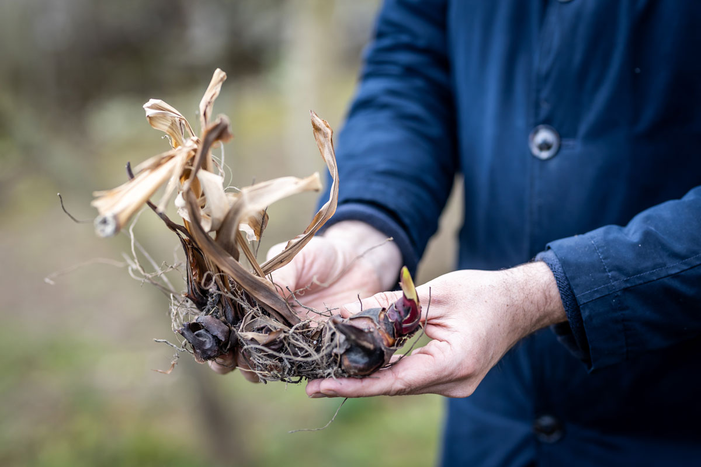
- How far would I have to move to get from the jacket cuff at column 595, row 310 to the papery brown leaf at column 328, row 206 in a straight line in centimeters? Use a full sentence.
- The jacket cuff at column 595, row 310 and the papery brown leaf at column 328, row 206 are 21.5 centimeters apart.
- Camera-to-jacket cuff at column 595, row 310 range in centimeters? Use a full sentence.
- Measured from the camera, the jacket cuff at column 595, row 310 is 49.6 centimeters away.
